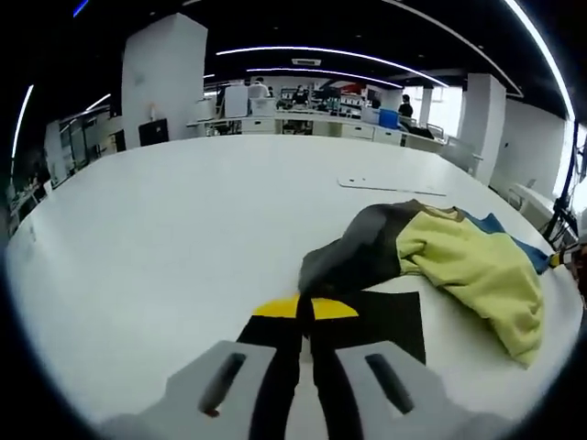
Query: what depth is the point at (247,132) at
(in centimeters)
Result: Close to 197.6 cm.
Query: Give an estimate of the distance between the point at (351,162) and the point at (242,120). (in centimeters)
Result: Roughly 183.0 cm.
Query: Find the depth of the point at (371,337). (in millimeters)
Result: 66 mm.
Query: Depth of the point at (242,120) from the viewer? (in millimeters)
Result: Looks like 1902 mm.
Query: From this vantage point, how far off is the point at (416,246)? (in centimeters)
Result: Roughly 19.6 cm from the viewpoint.
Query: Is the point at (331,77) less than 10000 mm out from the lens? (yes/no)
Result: yes
